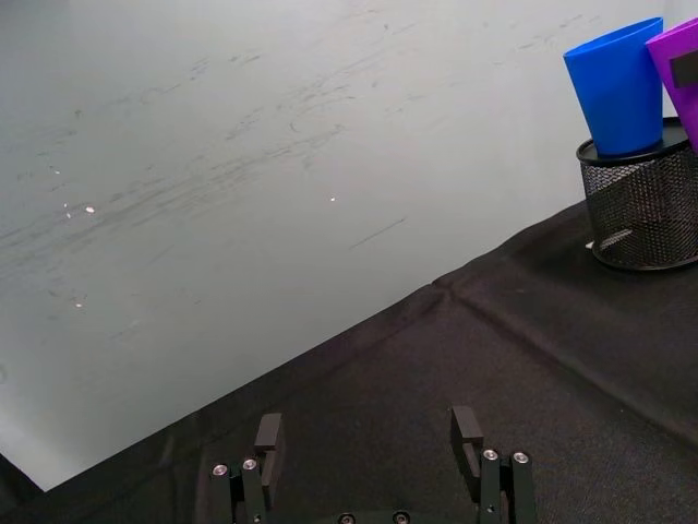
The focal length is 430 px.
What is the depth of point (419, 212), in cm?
75.4
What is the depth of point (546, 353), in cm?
31.1
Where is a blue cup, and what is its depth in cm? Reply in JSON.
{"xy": [618, 82], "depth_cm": 29.2}
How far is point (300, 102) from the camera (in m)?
0.63
